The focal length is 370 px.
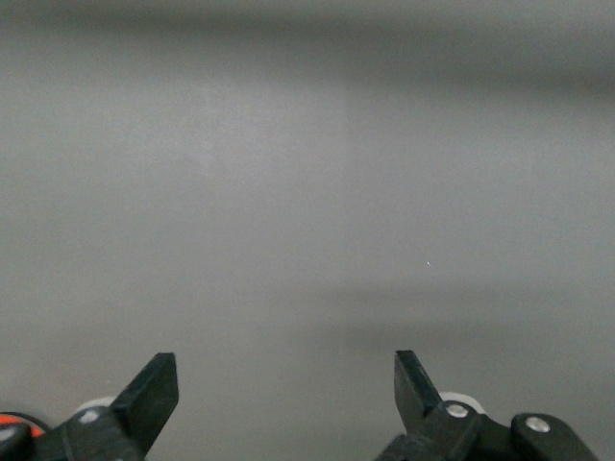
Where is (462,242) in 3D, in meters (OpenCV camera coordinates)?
(0.240, 0.012, 0.587)

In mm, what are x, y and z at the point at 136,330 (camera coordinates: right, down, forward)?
(-276, 153, 588)

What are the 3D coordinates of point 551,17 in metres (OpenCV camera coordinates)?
(0.358, -0.323, 0.549)

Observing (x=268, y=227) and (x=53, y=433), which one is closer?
(x=53, y=433)

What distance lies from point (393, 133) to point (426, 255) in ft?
0.648

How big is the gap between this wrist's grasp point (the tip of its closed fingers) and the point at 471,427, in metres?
0.086

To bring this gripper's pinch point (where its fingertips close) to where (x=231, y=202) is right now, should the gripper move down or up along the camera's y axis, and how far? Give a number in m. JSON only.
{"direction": "up", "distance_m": 0.112}

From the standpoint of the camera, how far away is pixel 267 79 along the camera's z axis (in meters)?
0.548

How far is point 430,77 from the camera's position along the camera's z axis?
555mm

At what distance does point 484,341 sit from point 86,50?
0.758 metres

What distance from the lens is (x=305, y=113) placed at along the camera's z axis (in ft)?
1.824

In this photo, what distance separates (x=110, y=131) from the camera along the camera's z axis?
0.550 metres

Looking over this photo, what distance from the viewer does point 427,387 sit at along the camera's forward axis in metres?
0.119

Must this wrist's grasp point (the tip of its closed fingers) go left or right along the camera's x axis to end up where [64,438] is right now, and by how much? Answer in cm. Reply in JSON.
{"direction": "left", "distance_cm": 5.5}

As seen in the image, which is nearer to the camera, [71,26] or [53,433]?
[53,433]

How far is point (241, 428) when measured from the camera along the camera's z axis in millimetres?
614

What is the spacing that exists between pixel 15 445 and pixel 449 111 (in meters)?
0.598

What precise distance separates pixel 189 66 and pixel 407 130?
1.106 feet

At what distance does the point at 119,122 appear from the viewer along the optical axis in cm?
54.9

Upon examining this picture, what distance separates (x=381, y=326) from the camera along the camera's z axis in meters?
0.598

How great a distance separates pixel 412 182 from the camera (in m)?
0.573

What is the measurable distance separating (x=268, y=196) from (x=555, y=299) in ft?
1.619

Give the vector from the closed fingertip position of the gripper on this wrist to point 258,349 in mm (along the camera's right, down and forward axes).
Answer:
(-72, 122, 433)

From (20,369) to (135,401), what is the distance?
2.119 feet

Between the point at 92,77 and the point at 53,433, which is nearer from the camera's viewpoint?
the point at 53,433
